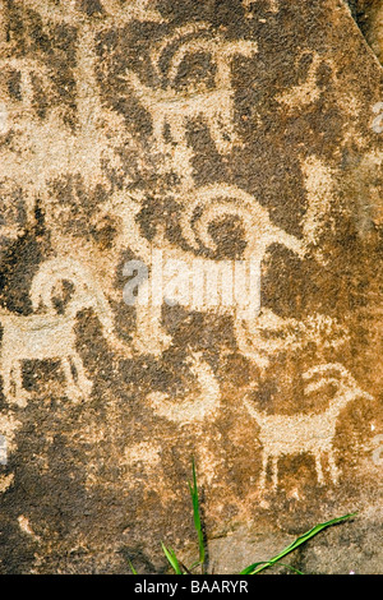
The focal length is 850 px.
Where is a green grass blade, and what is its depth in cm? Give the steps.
Pixel: (295, 545)
Edge pixels: (240, 573), (355, 513)
Size in the image = sqrt((355 - 240)^2 + (573 - 513)^2) = 130 px
Real size: about 15.5 cm
Depth = focal length * real size / size in the image = 850 * 15.5 / 130 = 101.3 cm
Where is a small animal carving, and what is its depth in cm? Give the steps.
Pixel: (307, 425)
Edge pixels: (259, 484), (350, 374)
Size in the image = sqrt((350 - 259)^2 + (484 - 374)^2) = 143 px
Real size: about 17.4 cm
Depth = focal length * real size / size in the image = 850 * 17.4 / 143 = 103.4 cm
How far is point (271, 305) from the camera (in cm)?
105.0
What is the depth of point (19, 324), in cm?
105.6
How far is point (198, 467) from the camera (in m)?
1.044
